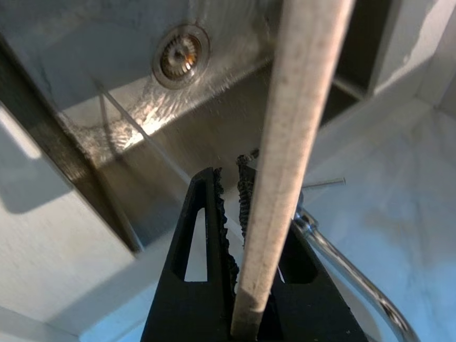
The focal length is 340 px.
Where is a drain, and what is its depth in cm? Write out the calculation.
Location: (183, 51)
Opposite edges: (158, 80), (204, 32)
Size in the image = sqrt((204 - 158)^2 + (80 - 32)^2) = 66 px
Real size ≈ 12.3 cm
Distance = focal length * real size / size in the image = 340 * 12.3 / 66 = 63.4 cm
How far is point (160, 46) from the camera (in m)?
0.595
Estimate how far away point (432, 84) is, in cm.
78.7
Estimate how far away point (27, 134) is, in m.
0.303
